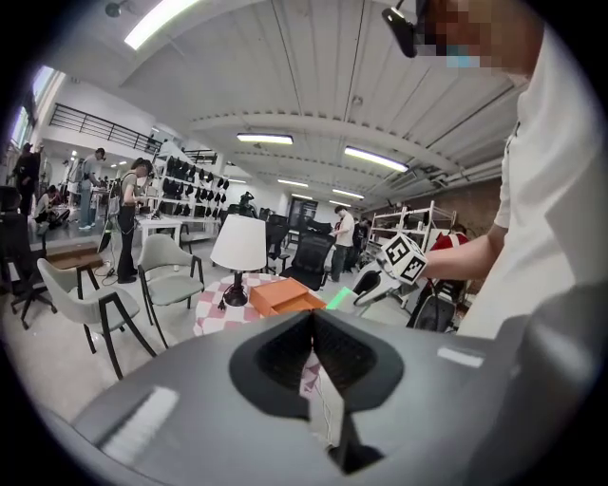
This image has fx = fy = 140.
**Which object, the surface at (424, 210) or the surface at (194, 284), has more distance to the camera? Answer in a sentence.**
Between the surface at (424, 210) and the surface at (194, 284), the greater distance from the camera belongs to the surface at (424, 210).

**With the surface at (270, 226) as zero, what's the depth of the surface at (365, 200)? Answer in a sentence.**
From the viewpoint, the surface at (365, 200) is farther than the surface at (270, 226) by approximately 2.57 metres.

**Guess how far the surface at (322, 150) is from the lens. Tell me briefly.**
The surface at (322, 150) is at a depth of 2.99 metres.

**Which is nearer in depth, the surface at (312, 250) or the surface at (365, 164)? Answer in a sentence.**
Depth-wise, of the surface at (312, 250) and the surface at (365, 164), the nearer is the surface at (312, 250).

